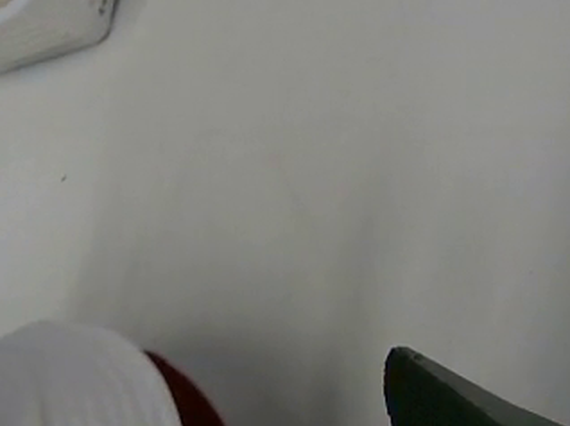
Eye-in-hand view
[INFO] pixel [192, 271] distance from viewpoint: 47.5 centimetres
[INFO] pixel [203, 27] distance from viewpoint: 55.8 centimetres
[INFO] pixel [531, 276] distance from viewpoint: 35.5 centimetres
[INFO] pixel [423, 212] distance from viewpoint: 39.8 centimetres
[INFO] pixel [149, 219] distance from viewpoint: 51.6 centimetres
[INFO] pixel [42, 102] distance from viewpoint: 65.6 centimetres
